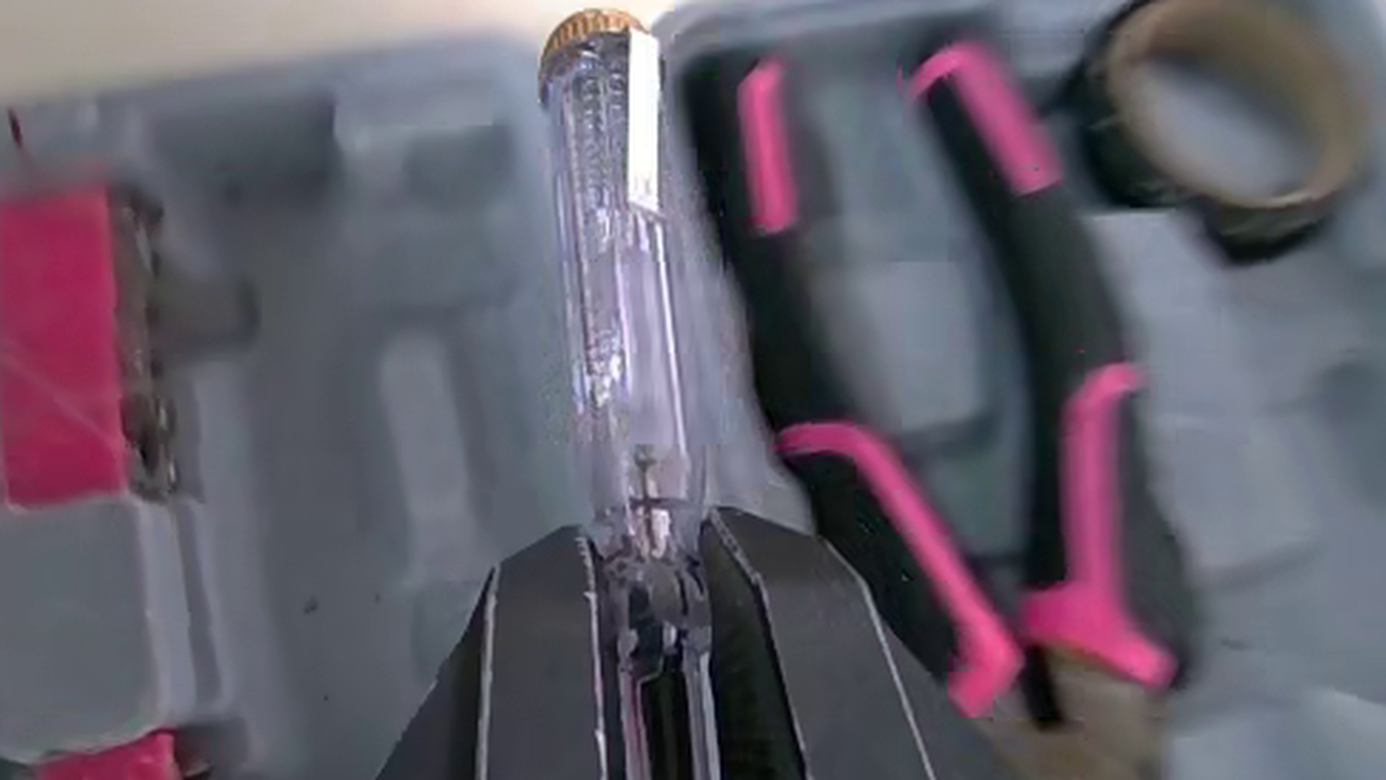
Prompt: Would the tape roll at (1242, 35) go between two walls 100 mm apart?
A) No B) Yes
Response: B) Yes

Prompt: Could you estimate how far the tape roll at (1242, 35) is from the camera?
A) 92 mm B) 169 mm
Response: B) 169 mm

